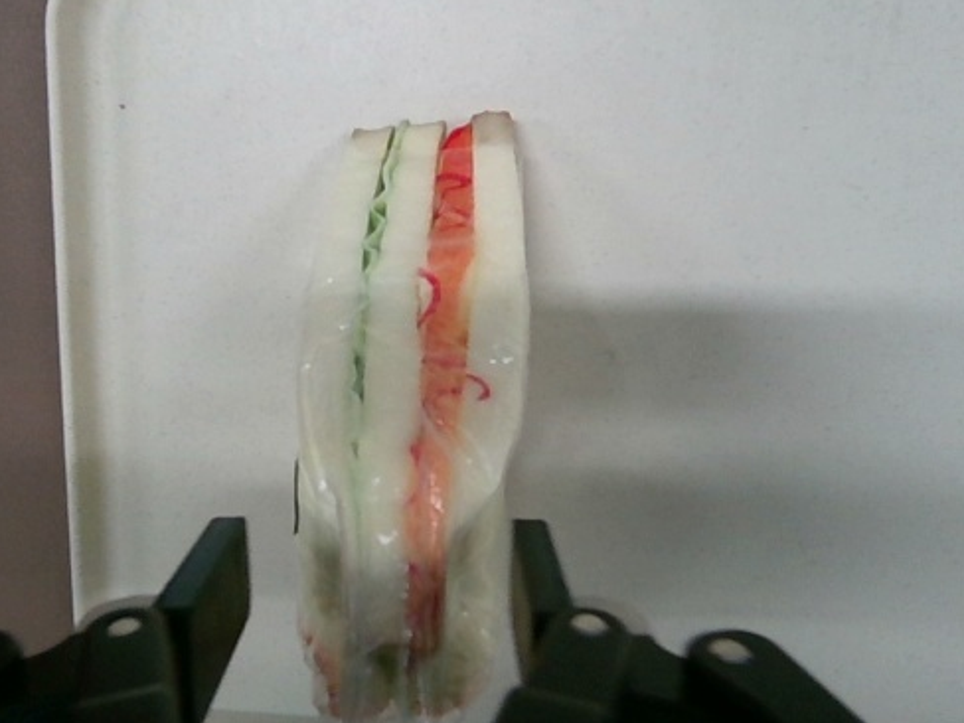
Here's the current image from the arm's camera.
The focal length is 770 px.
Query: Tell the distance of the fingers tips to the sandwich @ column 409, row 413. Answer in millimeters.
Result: The sandwich @ column 409, row 413 is 32 mm away.
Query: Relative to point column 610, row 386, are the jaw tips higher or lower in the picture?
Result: The jaw tips are lower in the picture.
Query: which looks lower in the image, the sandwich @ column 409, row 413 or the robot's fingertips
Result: The robot's fingertips are lower in the image.
